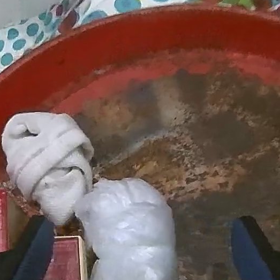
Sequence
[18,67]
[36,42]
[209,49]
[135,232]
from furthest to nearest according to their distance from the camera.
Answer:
1. [36,42]
2. [209,49]
3. [18,67]
4. [135,232]

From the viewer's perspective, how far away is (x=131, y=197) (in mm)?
154

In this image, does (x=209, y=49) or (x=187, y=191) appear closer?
(x=187, y=191)

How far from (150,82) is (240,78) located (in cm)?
7.0

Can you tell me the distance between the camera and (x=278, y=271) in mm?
80

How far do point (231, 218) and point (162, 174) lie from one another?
49 millimetres

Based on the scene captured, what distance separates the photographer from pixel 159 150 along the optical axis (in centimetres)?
20.9

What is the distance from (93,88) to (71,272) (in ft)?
0.488

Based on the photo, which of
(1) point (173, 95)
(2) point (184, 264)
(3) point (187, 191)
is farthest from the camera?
(1) point (173, 95)

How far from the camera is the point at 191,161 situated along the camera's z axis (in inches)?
7.96

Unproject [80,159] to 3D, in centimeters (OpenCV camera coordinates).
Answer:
(-3.3, 1.1, 18.0)

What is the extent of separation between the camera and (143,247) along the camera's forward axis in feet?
0.440

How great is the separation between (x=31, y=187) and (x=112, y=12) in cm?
18.5

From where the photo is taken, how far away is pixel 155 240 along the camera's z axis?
13.7cm

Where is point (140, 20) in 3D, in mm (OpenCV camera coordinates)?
(1, -93, 246)

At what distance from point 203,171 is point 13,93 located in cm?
13.9

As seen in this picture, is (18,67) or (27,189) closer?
(27,189)

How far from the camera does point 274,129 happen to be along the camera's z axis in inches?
8.33

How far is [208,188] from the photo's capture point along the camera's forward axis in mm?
190

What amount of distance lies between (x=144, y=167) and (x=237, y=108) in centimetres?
8.0

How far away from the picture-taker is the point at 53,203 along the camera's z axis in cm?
16.9

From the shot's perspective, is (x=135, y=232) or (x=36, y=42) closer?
(x=135, y=232)

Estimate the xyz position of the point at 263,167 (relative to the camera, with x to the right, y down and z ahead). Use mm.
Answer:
(76, 17, 195)
